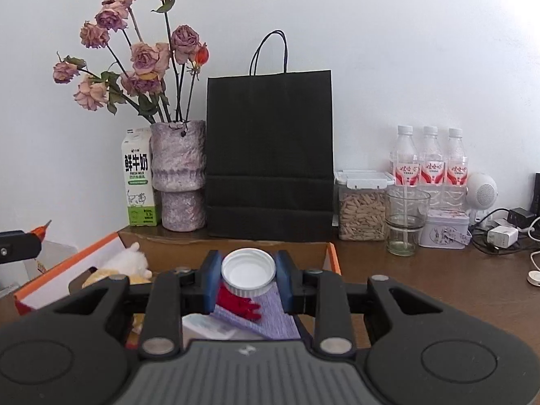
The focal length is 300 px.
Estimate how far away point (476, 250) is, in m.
0.45
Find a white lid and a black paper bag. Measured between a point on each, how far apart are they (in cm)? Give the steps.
White lid: at (357, 179), depth: about 53.1 cm
Black paper bag: at (269, 188), depth: about 57.8 cm
Difference across the image: about 16.1 cm
Depth difference = 57.8 - 53.1 = 4.7 cm
Straight-line distance = sqrt(difference across the image^2 + depth difference^2) = sqrt(16.1^2 + 4.7^2) = 16.8 cm
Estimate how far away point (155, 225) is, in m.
0.69
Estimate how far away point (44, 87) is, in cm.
82.7
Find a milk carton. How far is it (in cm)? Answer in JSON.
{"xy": [136, 146], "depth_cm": 65.9}
